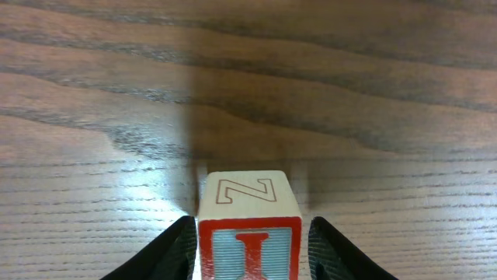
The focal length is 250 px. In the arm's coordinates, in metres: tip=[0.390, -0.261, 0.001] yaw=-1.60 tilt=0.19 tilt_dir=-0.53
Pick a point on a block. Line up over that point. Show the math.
Block: at (249, 213)
Where the gripper would land: (248, 229)
Offset right in the image ~ -0.002 m
Offset up in the image ~ 0.020 m
Image right, in the arm's axes = (cos(yaw), sin(yaw)) = (cos(-1.60), sin(-1.60)) = (-0.029, -1.000)
Image up, in the arm's axes = (-sin(yaw), cos(yaw)) = (1.000, -0.029)
Move = offset right * image right + offset up * image up = -0.002 * (-0.029, -1.000) + 0.020 * (1.000, -0.029) = (0.020, 0.001) m
New position = tip + move = (0.390, -0.261) + (0.020, 0.001) = (0.410, -0.260) m
Length of the move = sqrt(0.020**2 + 0.001**2) = 0.02002 m
Lined up to begin with (within 0.02 m)? 0.02002 >= 0.02, so no
